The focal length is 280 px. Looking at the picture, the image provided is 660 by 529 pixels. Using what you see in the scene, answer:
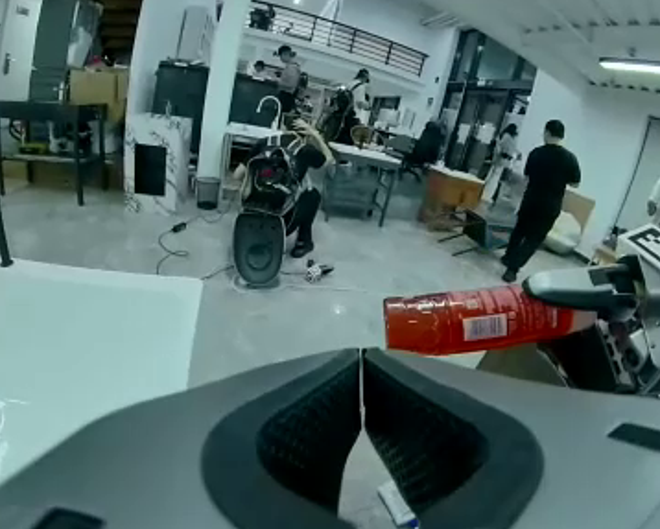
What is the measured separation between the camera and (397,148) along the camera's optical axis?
389.9 cm

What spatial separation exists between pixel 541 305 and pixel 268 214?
156.9cm

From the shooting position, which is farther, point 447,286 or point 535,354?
point 447,286

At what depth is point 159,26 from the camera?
201.5cm

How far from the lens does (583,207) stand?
11.062ft

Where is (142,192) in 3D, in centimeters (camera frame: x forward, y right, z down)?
(205.7, -157.0, -54.5)

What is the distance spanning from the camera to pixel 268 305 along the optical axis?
61.83 inches

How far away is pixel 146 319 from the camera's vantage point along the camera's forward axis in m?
0.596

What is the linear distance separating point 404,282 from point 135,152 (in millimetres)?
2341

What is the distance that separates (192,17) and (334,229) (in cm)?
330.0

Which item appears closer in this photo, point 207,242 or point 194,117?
point 207,242

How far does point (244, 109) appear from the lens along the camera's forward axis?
8.207 ft

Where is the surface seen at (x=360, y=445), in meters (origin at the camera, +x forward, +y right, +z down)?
(0.971, 0.101, 0.676)

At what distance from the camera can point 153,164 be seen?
6.436ft

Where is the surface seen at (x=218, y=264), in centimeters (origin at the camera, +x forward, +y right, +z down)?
(179.8, -73.3, 1.3)

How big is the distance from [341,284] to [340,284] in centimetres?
1.3

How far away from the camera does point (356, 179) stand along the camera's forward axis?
2.956m

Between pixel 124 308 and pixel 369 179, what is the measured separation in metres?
2.813

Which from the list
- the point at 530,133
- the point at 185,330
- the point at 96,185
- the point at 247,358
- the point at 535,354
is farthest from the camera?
the point at 530,133

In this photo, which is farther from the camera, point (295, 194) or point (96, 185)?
point (96, 185)

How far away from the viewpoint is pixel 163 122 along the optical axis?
1817mm

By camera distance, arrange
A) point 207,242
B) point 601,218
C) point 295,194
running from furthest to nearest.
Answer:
point 601,218 → point 207,242 → point 295,194

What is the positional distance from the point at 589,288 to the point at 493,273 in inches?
105.53
